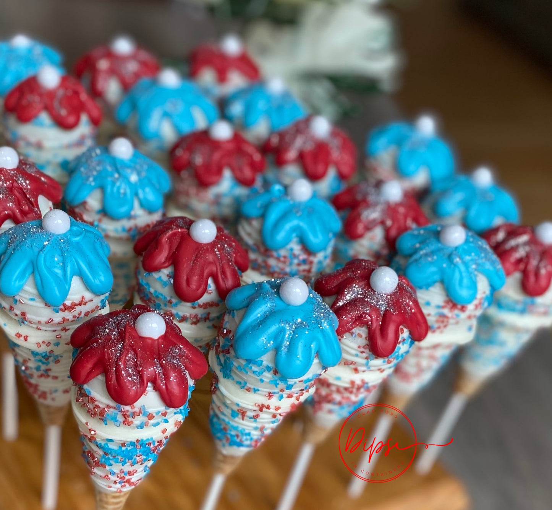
> Seen from the camera, which is farther off, the red chocolate drip topping at (136, 357) or the ice cream cone cake pop at (444, 309)?
The ice cream cone cake pop
> Is the camera more than 20 in away from the white lollipop stick at (365, 456)? (yes/no)
No
> Camera distance of the surface at (432, 242)?
14.0 in
> Along the viewing direction, how far away is the surface at (172, 341)?
11.9 in
